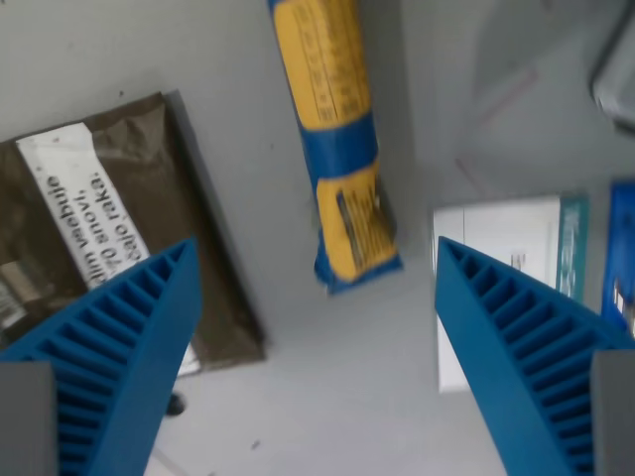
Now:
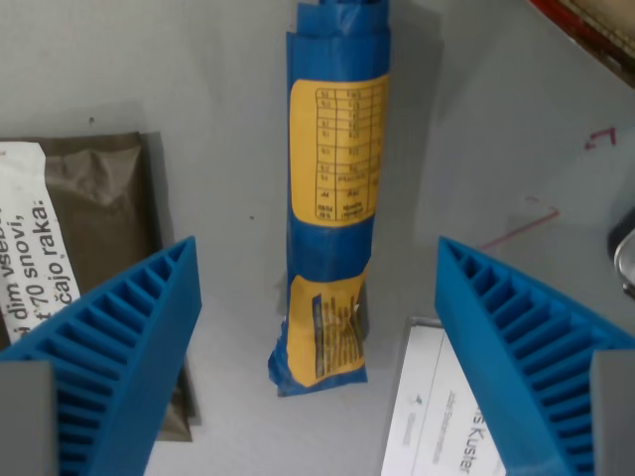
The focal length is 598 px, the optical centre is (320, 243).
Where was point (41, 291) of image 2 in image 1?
[113, 253]
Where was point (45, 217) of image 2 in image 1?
[103, 186]
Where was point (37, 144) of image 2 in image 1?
[82, 123]
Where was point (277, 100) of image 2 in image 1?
[267, 35]
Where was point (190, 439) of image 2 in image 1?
[264, 358]
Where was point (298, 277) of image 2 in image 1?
[319, 180]
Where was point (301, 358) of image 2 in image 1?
[339, 252]
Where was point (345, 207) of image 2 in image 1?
[343, 105]
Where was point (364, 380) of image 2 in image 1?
[401, 267]
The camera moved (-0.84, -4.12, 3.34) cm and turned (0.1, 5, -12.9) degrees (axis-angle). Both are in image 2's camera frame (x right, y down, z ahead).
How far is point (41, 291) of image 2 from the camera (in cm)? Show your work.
Match in image 1: (113, 253)
Lens distortion: small
Corrected for the turn = (113, 253) rotated by (-0.1, -5, 12.9) degrees = (56, 200)
Parallax in y = 200 - 291 = -91 px
Pixels from centre = 200 - 243 = -43 px
Depth = (focal length * move down - pixels from centre * move ahead) / parallax = (598 * (-4.12) - (-43) * 3.34) / (-91) = (-2463.76 - (-143.62)) / (-91) = -2320.14 / (-91) = 25.5 cm
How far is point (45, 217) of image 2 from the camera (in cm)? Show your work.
Match in image 1: (103, 186)
Lens distortion: small
Corrected for the turn = (103, 186) rotated by (-0.1, -5, 12.9) degrees = (61, 130)
Parallax in y = 130 - 217 = -87 px
Pixels from centre = 130 - 243 = -113 px
Depth = (focal length * move down - pixels from centre * move ahead) / parallax = (598 * (-4.12) - (-113) * 3.34) / (-87) = (-2463.76 - (-377.42)) / (-87) = -2086.34 / (-87) = 24.0 cm
